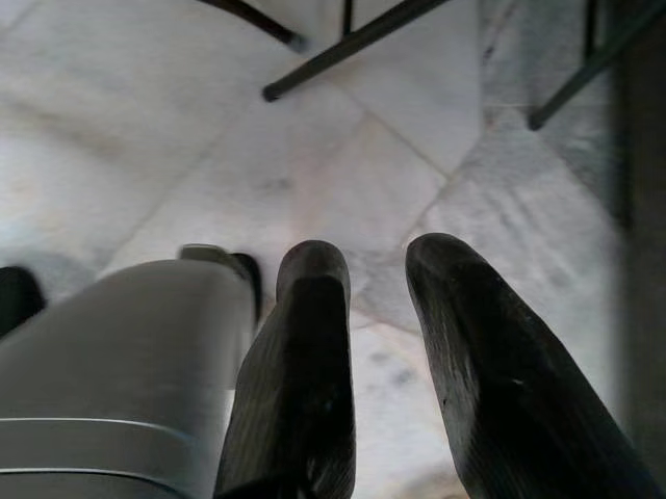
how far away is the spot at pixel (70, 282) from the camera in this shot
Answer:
That's 59.8 cm.
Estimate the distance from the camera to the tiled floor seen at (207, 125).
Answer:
Roughly 62.3 cm.
